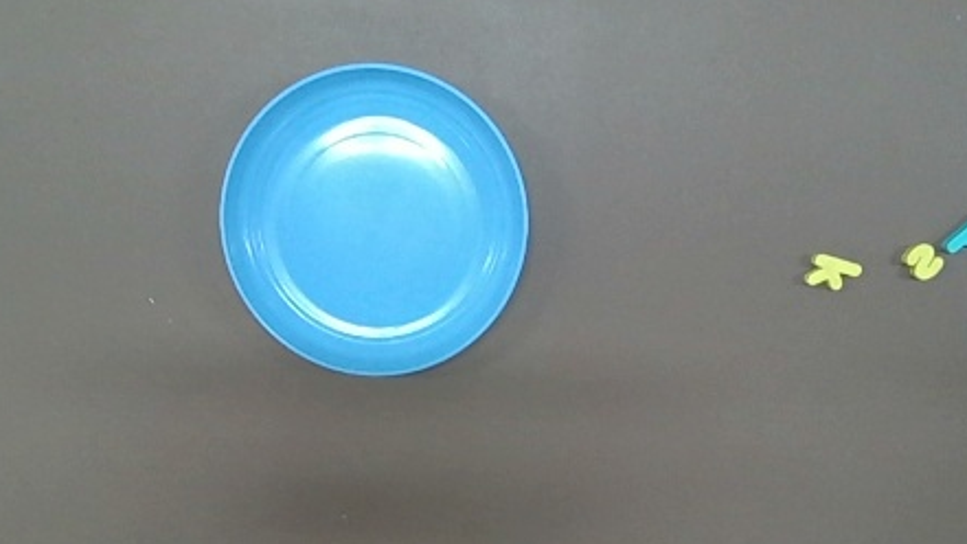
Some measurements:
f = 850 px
[INFO] object width the blue plate (cm): 19.6
[INFO] the blue plate distance from lens (cm): 55.8
